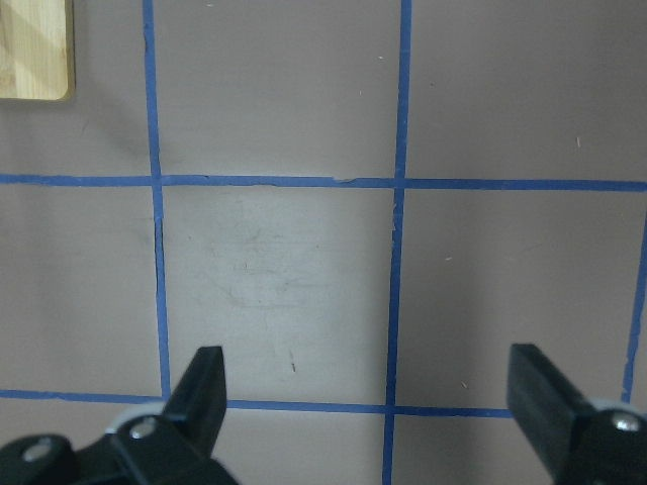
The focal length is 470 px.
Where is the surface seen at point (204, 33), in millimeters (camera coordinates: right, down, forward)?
(-119, -195, 444)

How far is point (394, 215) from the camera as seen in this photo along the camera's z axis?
0.464 meters

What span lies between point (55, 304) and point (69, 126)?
0.186m

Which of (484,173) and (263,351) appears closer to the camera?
(484,173)

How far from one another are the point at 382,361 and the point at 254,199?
0.695 feet

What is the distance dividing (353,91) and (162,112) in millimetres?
186

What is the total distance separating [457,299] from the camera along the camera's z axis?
476mm

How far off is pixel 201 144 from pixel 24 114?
17.9 centimetres

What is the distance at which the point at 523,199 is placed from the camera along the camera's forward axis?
455mm

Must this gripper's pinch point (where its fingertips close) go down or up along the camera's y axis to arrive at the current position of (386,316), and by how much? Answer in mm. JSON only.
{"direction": "down", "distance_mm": 39}

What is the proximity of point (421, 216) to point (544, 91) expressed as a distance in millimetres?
161

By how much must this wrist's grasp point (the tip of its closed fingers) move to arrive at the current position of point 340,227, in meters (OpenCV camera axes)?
(-0.003, -0.052, 0.310)

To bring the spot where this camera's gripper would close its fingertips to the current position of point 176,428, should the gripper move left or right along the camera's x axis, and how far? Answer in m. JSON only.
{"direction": "left", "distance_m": 0.046}

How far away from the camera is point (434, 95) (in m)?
0.443

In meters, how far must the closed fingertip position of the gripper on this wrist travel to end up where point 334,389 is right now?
0.361

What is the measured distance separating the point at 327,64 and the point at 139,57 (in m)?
0.180

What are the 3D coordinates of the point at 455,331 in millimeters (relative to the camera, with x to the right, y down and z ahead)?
(126, 93, 482)

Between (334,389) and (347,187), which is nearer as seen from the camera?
(347,187)

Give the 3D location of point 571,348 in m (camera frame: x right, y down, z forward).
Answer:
(0.243, 0.109, 0.479)

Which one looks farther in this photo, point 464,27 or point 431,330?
point 431,330

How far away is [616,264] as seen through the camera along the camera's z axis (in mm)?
461

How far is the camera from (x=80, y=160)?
47.1cm

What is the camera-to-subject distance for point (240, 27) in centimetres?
44.1

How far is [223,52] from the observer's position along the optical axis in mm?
445

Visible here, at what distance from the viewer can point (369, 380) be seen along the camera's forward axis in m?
0.496
